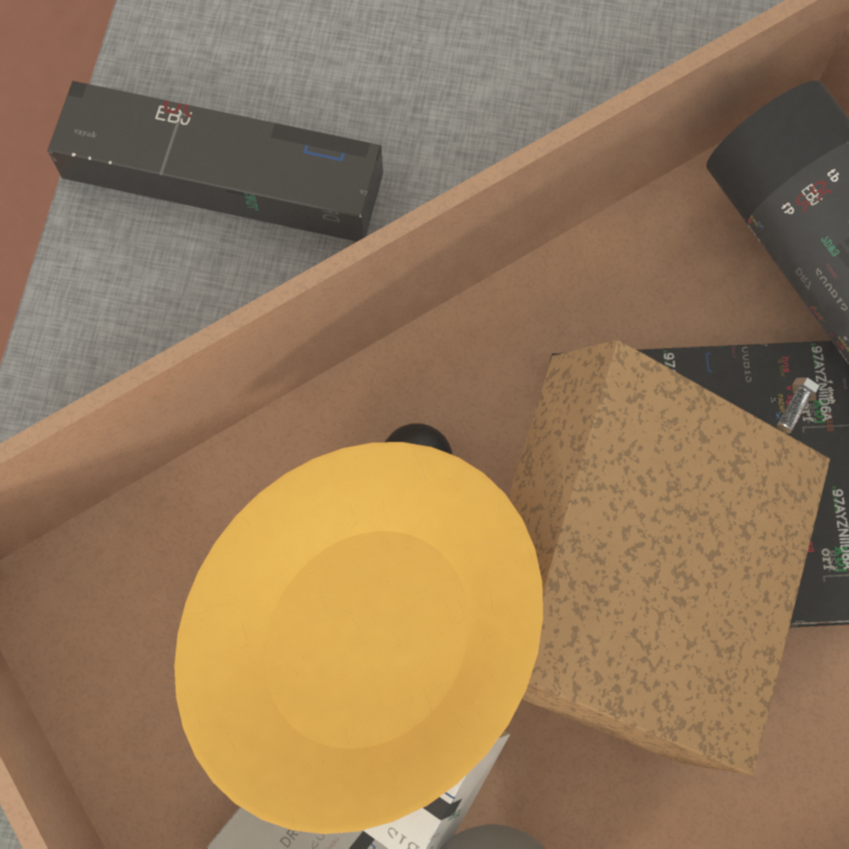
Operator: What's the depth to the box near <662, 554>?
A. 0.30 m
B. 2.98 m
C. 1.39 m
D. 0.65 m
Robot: D
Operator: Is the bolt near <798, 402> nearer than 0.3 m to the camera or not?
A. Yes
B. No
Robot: B
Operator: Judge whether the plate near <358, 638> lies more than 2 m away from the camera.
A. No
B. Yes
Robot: A
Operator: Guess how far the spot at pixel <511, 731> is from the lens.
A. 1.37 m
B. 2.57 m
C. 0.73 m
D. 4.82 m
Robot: C
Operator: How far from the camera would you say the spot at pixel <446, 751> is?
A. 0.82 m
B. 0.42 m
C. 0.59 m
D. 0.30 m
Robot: C
